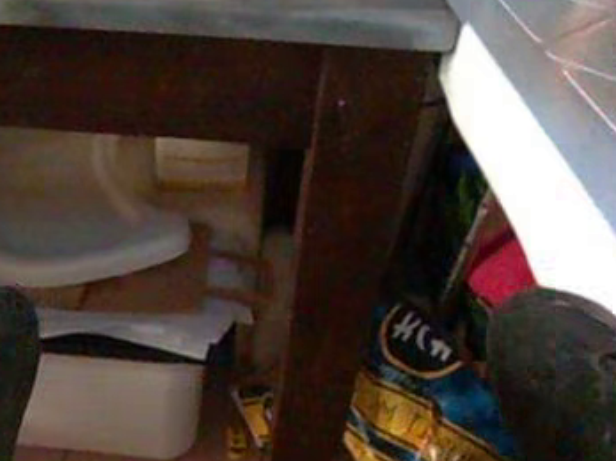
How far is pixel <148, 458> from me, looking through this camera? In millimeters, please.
902 millimeters.

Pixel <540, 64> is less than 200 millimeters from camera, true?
No.

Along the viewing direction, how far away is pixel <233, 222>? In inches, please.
36.5 inches.

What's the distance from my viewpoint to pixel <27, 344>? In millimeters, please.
91 millimeters.

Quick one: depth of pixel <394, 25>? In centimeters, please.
38.8 centimeters.

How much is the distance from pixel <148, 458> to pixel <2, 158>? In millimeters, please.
435 millimeters.

